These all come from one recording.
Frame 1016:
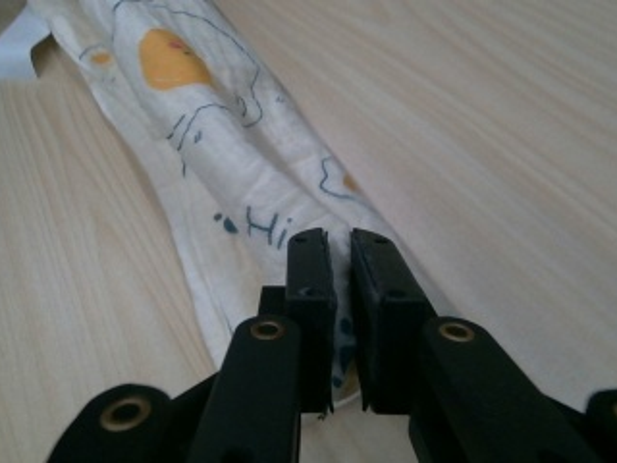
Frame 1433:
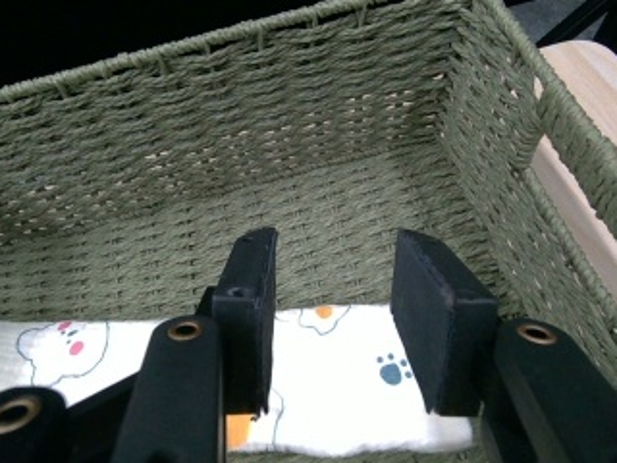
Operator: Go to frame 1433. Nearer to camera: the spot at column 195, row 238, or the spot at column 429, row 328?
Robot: the spot at column 429, row 328
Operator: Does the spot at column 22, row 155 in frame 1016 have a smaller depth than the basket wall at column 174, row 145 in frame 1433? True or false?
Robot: true
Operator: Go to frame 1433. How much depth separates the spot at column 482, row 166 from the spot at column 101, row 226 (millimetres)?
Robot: 45 mm
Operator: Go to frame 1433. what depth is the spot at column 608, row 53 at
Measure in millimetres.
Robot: 349 mm
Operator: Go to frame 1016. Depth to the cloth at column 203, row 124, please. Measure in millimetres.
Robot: 177 mm
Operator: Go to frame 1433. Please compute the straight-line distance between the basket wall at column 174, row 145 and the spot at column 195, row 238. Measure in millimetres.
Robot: 65 mm
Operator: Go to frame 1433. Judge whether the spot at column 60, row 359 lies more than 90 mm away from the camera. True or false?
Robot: true
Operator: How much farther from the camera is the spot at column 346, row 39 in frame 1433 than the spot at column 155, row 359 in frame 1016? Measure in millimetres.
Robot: 80 mm
